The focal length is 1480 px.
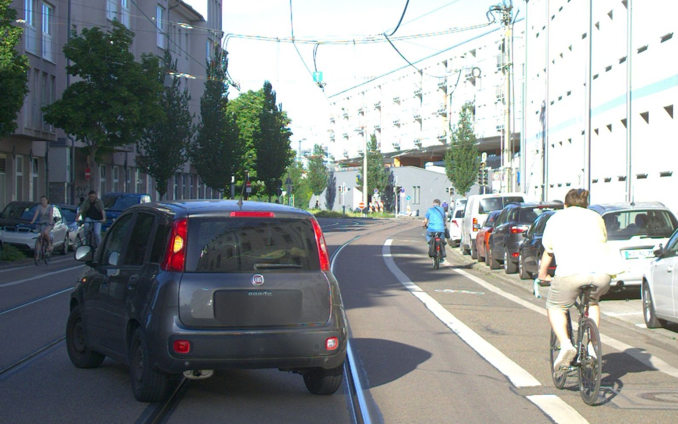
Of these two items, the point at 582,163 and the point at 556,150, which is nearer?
the point at 582,163

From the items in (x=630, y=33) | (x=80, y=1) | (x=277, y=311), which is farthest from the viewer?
(x=80, y=1)

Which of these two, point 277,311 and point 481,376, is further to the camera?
point 481,376

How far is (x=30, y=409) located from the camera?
10.7 meters

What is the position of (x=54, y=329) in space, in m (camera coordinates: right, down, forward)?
(-3.36, 1.38, 17.44)

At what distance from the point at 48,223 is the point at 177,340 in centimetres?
2812

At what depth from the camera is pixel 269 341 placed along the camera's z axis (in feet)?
35.0

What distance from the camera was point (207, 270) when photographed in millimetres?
10626

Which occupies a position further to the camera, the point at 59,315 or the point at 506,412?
the point at 59,315

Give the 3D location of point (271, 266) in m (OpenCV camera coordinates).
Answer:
(-0.50, 0.40, 10.96)

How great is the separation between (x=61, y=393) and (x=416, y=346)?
5.21 metres

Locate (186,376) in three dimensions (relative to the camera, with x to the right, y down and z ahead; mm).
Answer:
(-1082, 1162, 10496)

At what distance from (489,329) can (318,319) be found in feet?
26.2

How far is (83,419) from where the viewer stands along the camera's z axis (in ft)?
33.9

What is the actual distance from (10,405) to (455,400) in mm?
3418

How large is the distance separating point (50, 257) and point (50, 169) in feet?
76.1

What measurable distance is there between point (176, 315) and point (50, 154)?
166ft

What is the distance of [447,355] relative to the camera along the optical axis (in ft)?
49.5

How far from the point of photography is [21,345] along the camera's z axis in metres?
15.5

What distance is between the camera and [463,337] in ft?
55.9

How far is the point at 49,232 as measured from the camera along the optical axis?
123 feet

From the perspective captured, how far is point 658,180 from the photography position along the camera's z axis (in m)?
35.5

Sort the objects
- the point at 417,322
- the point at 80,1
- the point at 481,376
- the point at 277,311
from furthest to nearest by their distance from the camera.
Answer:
the point at 80,1, the point at 417,322, the point at 481,376, the point at 277,311
